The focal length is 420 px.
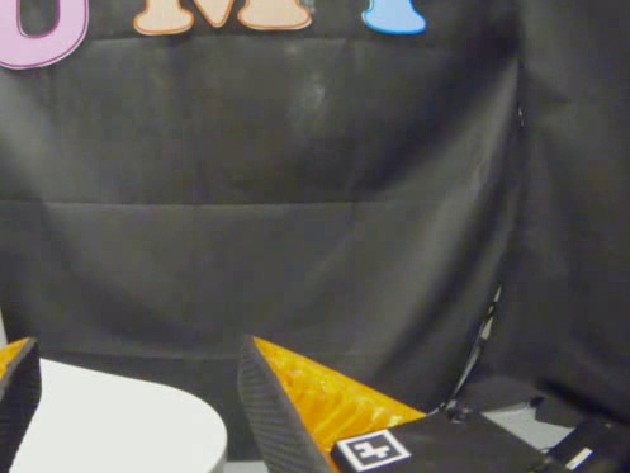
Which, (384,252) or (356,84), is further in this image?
(384,252)

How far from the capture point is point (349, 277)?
84.8 centimetres

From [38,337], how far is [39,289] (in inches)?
5.15

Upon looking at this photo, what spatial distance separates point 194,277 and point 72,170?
1.099 feet

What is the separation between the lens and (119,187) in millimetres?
703

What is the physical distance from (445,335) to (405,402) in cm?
20.4

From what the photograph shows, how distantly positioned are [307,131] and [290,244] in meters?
0.245

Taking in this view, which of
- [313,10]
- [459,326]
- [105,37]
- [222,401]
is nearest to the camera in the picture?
[105,37]

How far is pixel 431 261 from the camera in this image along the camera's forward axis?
0.880 metres

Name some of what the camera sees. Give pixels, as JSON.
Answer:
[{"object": "smooth white oval toilet lid", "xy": [110, 449]}]

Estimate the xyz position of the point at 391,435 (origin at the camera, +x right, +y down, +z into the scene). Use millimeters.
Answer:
(23, 54, 90)

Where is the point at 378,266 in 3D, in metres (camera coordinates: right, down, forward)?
(0.135, 0.073, 0.862)

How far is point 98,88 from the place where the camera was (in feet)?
2.122

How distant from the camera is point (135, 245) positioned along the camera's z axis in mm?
729

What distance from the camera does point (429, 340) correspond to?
0.914m

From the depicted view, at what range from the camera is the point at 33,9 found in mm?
563

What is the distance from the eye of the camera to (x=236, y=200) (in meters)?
0.763

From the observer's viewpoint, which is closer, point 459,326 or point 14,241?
point 14,241
